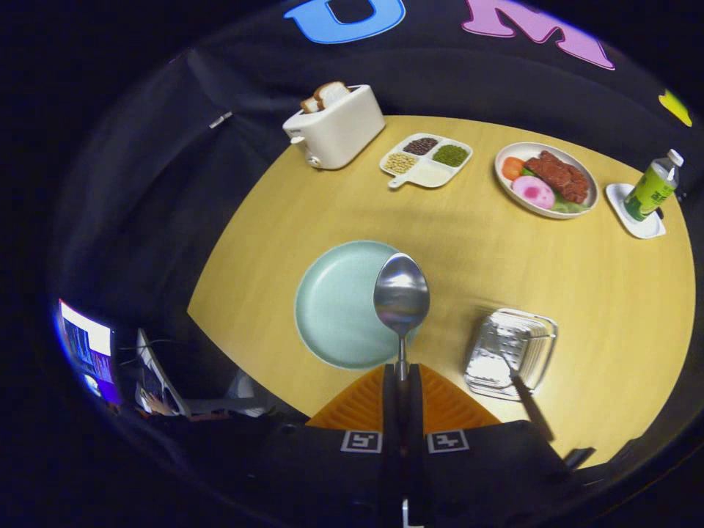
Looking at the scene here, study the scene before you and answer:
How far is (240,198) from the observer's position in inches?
37.86

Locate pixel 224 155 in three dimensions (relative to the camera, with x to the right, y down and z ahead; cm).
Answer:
(-56.3, -51.1, 80.2)

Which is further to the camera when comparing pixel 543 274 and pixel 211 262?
pixel 211 262

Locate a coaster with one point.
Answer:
(647,229)

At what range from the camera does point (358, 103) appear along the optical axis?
1.374 ft

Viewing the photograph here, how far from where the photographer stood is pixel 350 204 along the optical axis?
17.75 inches

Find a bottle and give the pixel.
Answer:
(652, 187)

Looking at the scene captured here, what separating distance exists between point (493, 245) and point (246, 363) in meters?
0.489

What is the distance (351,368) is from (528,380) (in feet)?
0.776

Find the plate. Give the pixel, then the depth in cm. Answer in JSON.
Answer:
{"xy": [336, 305], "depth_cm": 36.0}

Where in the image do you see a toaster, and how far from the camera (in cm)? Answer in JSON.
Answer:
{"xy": [333, 128], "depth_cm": 41.6}

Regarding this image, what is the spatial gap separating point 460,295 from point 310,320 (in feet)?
0.749

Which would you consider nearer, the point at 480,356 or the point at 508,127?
the point at 480,356

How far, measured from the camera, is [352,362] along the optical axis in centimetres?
31.0

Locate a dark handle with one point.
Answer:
(531, 403)

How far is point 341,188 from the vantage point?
484 millimetres

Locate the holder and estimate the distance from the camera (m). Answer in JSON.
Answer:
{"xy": [511, 352], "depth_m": 0.229}

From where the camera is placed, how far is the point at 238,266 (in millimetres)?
516

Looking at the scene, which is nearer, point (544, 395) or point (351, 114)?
point (544, 395)

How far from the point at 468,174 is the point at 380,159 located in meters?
0.198

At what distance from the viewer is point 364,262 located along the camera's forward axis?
14.54 inches

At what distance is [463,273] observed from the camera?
1.010 feet

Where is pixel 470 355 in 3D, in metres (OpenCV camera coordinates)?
(0.145, 0.134, 0.257)
